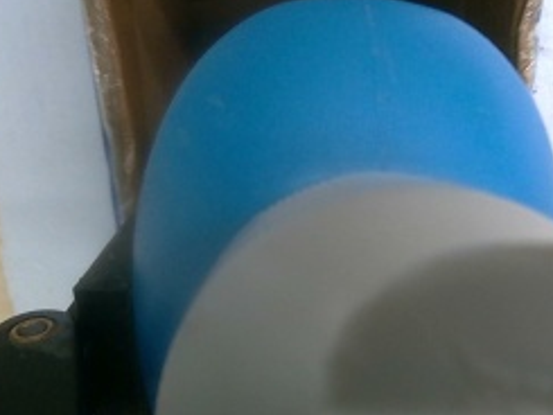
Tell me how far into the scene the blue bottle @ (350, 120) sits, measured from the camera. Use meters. 0.079
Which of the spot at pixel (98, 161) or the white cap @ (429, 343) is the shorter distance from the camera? white cap @ (429, 343)
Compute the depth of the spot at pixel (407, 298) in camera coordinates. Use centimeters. 6.0
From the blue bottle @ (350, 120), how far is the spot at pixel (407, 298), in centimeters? 3.2
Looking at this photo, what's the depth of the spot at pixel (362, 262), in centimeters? 6.2
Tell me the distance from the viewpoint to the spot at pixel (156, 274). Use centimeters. 8.2
